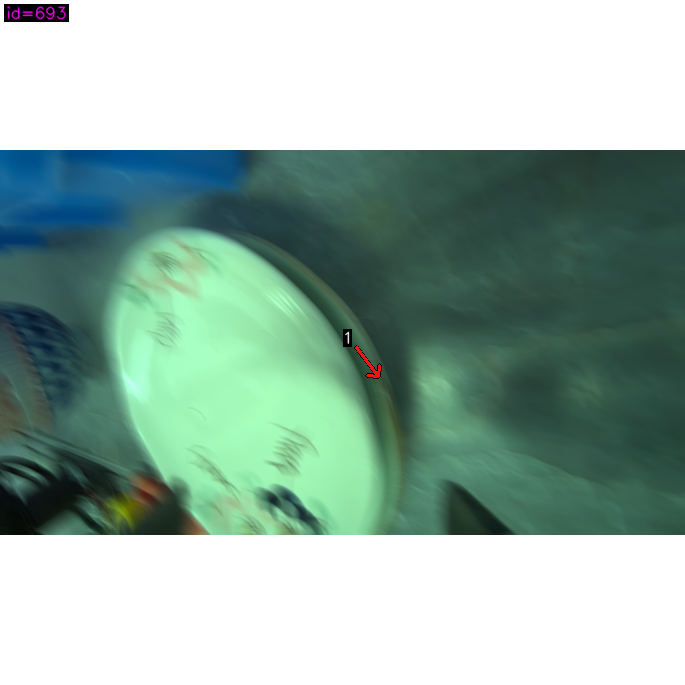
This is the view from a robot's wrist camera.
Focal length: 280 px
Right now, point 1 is 2 in from the gripper tips.
